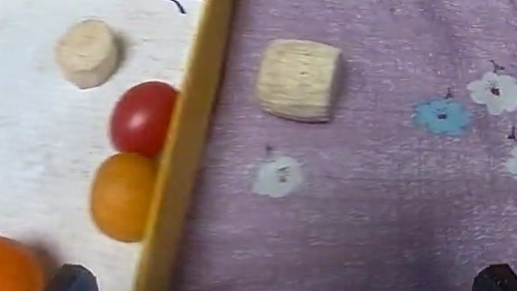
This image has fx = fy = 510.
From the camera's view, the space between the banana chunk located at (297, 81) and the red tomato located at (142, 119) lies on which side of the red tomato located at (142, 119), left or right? Right.
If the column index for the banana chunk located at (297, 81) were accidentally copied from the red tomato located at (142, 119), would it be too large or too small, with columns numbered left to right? Too small.
